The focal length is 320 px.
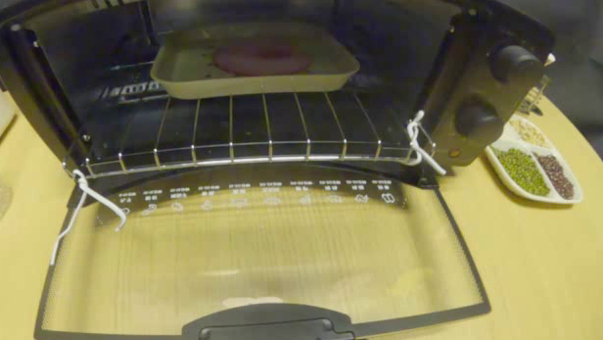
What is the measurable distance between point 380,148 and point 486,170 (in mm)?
162

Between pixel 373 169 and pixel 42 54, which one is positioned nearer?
pixel 42 54

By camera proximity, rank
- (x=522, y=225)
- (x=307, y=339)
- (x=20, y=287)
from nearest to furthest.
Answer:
(x=307, y=339)
(x=20, y=287)
(x=522, y=225)

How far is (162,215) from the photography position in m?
0.206

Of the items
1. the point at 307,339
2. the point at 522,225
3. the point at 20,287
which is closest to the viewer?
the point at 307,339

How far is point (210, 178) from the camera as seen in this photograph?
225 millimetres

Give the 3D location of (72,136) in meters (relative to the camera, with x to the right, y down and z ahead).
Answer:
(-0.155, -0.038, 0.178)

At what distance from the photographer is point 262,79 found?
0.218 metres

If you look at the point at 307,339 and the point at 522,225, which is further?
the point at 522,225

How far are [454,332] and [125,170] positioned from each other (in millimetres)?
246

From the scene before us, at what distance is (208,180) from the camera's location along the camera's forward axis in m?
0.225

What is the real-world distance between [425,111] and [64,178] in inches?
11.98

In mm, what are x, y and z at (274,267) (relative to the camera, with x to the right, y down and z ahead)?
(-16, 69, 185)

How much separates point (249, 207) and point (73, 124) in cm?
14.4

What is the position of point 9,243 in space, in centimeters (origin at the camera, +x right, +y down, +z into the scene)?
(-24.6, 5.0, 17.3)

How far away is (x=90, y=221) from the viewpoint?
19.5cm

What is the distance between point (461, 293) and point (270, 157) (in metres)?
0.166

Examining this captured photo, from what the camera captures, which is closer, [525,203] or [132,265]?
[132,265]

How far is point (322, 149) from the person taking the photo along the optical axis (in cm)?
20.3

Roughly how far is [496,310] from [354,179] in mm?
159

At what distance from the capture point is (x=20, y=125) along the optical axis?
0.291m

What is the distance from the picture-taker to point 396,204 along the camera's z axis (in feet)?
0.767

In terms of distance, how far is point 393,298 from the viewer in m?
0.178
